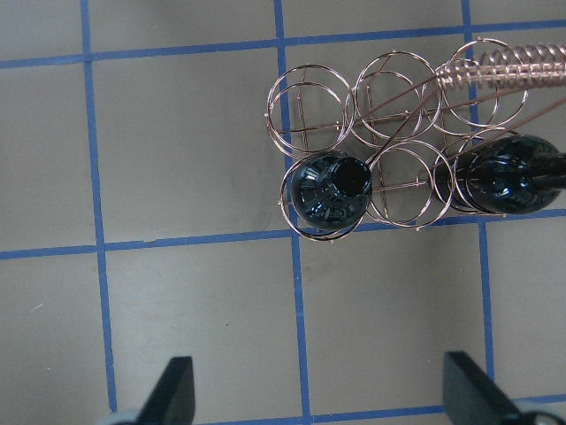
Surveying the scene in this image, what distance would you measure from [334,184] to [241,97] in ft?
0.965

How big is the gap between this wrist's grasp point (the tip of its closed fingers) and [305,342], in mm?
376

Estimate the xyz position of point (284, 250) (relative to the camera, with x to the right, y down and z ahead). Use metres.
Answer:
(-0.005, 0.051, 0.517)

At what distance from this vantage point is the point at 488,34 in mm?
516

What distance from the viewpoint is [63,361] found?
517 mm

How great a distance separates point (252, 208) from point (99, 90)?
242mm

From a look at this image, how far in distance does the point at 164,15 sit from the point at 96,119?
0.156 m

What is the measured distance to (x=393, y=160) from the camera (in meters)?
0.516

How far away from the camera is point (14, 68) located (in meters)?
0.510

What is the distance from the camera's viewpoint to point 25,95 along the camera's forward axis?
1.676ft

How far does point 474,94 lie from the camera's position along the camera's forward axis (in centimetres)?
51.7

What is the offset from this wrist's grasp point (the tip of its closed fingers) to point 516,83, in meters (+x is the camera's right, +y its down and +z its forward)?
(0.098, -0.120, 0.034)

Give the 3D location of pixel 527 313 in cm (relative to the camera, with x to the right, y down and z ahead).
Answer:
(30.6, 13.3, 52.1)

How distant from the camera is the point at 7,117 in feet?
1.677

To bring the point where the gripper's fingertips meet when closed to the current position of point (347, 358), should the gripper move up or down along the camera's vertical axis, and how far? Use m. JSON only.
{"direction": "down", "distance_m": 0.128}

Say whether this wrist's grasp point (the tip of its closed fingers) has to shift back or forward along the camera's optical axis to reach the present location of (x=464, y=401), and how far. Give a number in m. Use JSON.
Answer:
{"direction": "back", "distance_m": 0.032}

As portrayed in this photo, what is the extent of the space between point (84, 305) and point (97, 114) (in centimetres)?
24.0

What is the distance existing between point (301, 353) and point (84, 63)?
0.456 m

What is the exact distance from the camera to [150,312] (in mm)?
517

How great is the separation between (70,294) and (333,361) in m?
0.344

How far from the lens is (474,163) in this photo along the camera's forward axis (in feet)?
1.243

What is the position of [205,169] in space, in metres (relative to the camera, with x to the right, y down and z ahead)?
(-0.104, -0.051, 0.515)
